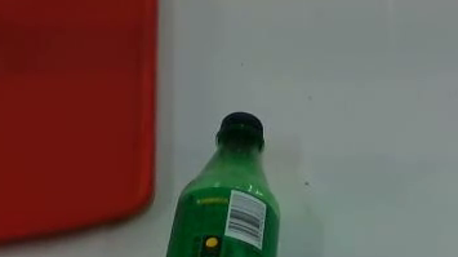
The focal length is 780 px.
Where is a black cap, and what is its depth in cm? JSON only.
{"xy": [239, 124], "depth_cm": 50.7}
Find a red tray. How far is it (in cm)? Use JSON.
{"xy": [16, 137], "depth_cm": 55.2}
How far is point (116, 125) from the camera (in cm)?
56.0
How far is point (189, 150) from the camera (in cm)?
55.0
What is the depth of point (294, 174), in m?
0.535
